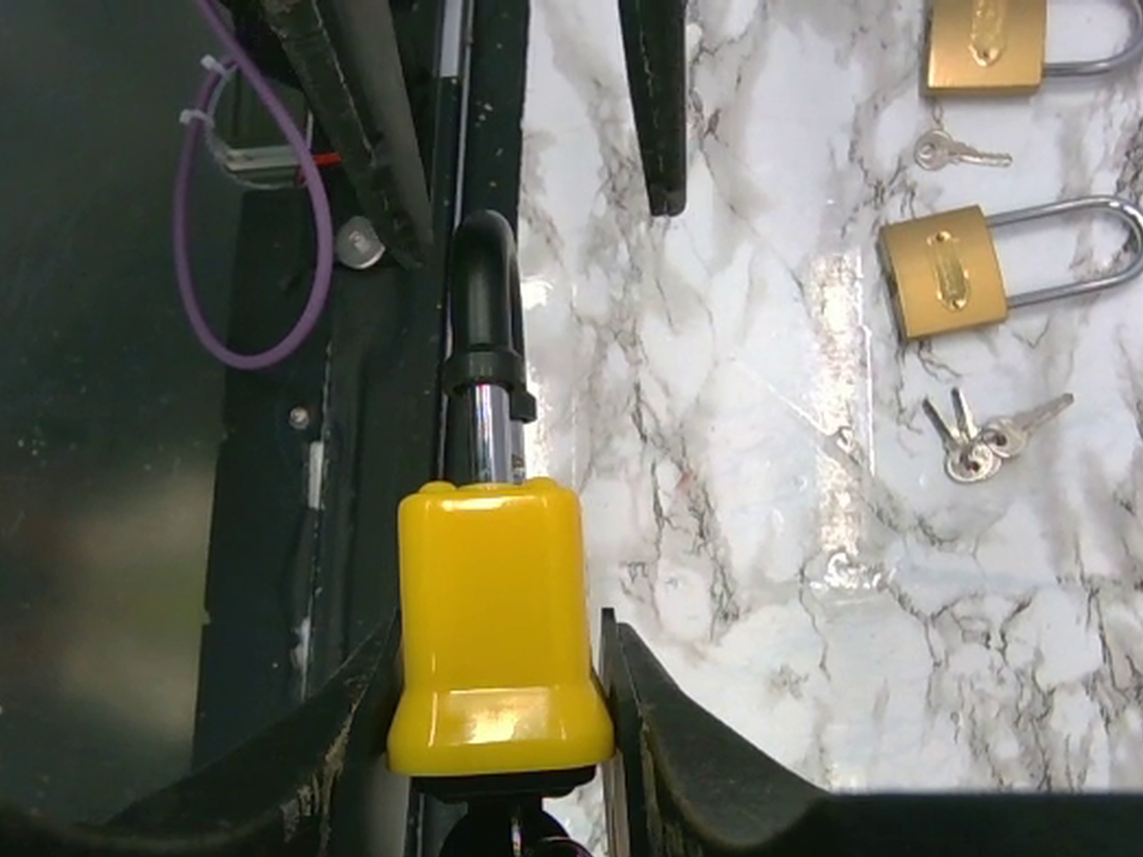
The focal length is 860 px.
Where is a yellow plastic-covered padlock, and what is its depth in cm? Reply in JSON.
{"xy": [503, 698], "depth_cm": 10.0}
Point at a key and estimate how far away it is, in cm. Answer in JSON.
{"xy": [936, 151], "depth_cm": 41.5}
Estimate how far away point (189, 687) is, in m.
0.46
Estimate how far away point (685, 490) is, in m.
0.42
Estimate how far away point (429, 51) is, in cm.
47.3
